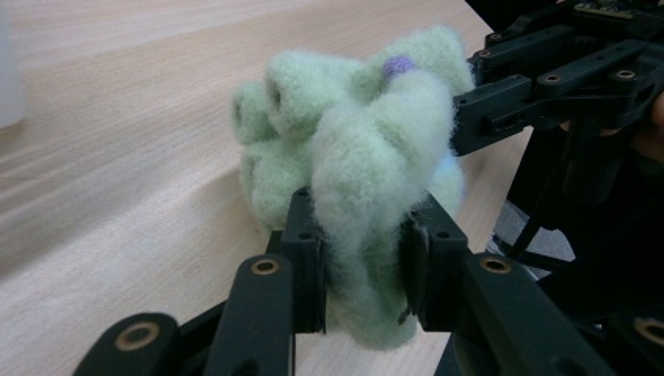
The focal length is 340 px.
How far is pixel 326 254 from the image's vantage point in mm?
73

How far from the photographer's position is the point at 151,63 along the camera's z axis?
0.479 ft

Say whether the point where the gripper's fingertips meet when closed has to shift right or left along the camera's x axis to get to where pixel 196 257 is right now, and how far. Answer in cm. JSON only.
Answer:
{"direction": "left", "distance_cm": 5.7}

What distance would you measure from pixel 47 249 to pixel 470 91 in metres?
0.150

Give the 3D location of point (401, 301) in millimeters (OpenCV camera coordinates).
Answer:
(17, 28, 84)

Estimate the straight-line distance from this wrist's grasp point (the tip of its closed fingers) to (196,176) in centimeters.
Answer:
6.6

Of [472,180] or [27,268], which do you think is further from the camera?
[472,180]

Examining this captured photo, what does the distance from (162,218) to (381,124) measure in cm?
8.9

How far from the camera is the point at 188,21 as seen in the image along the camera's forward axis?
0.553 ft

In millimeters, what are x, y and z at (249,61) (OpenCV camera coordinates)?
(-43, -66, 177)

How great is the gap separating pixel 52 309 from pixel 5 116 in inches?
2.34

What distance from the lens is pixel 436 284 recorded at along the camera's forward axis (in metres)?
0.067

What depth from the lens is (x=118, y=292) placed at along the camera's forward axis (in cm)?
10.2

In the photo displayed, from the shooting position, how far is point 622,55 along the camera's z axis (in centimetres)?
12.9

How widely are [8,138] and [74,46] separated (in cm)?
4.8

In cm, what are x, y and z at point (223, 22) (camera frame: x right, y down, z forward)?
(-5.8, -8.8, 18.0)

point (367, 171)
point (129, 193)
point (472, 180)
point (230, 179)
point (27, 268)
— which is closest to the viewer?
point (367, 171)

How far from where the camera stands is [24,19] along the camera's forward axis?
12.7 centimetres

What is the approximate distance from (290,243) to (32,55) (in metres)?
0.128

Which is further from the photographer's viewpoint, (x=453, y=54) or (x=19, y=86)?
(x=453, y=54)

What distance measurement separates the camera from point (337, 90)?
87 millimetres

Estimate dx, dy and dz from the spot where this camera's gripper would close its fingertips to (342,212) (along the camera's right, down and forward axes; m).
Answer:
(-0.008, -0.003, -0.047)

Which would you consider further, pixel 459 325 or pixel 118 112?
pixel 118 112

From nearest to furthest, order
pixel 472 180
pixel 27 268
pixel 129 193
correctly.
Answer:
1. pixel 27 268
2. pixel 129 193
3. pixel 472 180

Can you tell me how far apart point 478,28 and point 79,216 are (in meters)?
0.422

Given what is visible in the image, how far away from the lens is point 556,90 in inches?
4.87

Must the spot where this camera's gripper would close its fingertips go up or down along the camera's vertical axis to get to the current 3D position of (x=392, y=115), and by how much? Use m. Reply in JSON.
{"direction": "up", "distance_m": 0.022}
